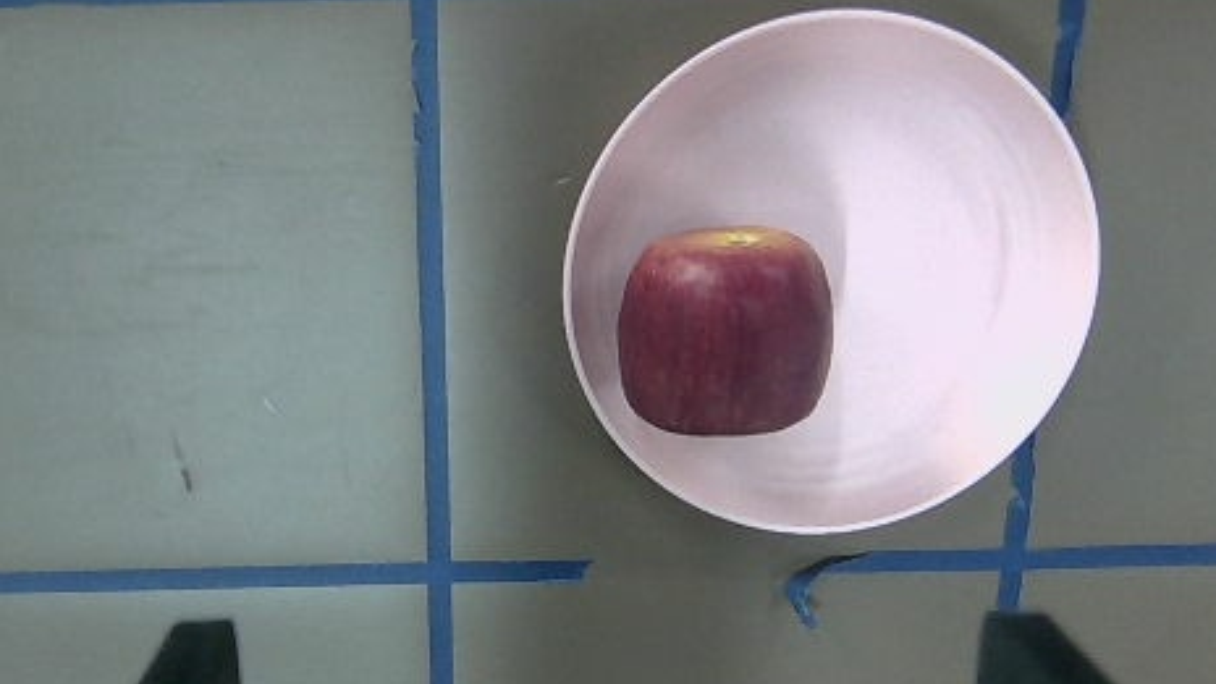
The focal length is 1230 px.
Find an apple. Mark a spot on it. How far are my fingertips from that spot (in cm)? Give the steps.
Where the fingertips would meet: at (604, 647), depth ≈ 15.9 cm
Apple: at (724, 315), depth ≈ 40.5 cm
Ahead = object depth - fingertip depth = 40.5 - 15.9 = 24.6 cm
Right of the fingertips ≈ 5.7 cm
Down from the fingertips ≈ -5.0 cm
Distance = sqrt(ahead^2 + right^2 + down^2) = sqrt(24.6^2 + 5.7^2 + (-5.0)^2) = 25.7 cm
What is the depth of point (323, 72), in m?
0.455
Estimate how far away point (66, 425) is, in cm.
49.2
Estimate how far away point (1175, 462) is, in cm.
50.1
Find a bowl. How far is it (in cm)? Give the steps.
Position in the image: (871, 132)
Opposite edges: (636, 466), (1024, 79)
Size in the image = sqrt((1024 - 636)^2 + (466 - 79)^2) = 548 px
Physical size ≈ 19.6 cm
Distance = focal length * physical size / size in the image = 1230 * 19.6 / 548 = 44.0 cm
